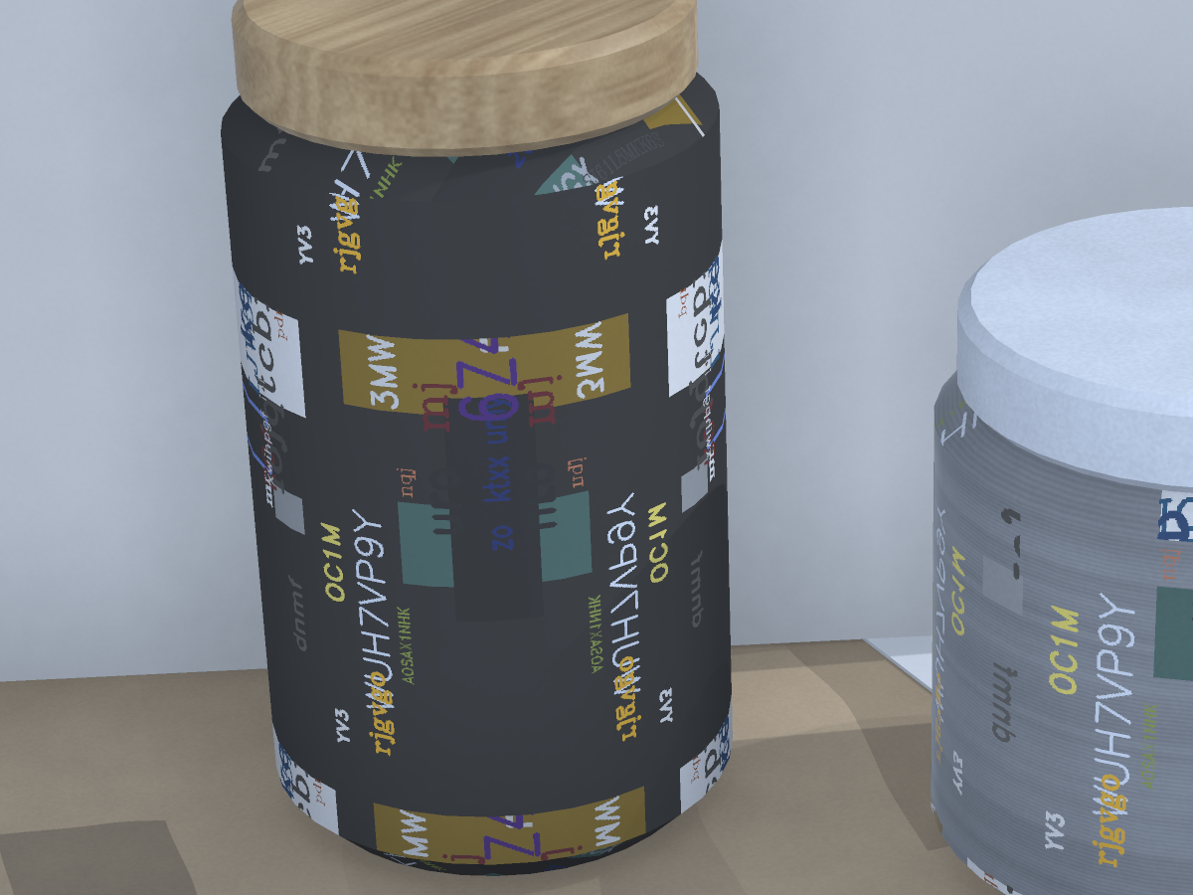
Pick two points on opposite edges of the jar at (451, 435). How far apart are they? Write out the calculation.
True span ~ 7.6 cm
Edge pixels: (248, 440), (725, 430)
Span in the image = sqrt((725 - 248)**2 + (440 - 430)**2) = 477 px
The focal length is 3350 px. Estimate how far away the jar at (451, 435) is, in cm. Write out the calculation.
Depth = focal length * true span / span in the image = 3350 * 7.6 / 477 = 53.4 cm
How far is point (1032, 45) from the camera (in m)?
0.565
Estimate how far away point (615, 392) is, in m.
0.509
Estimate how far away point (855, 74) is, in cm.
56.6
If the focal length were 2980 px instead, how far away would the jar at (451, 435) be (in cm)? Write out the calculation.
Depth = focal length * true span / span in the image = 2980 * 7.6 / 477 = 47.5 cm
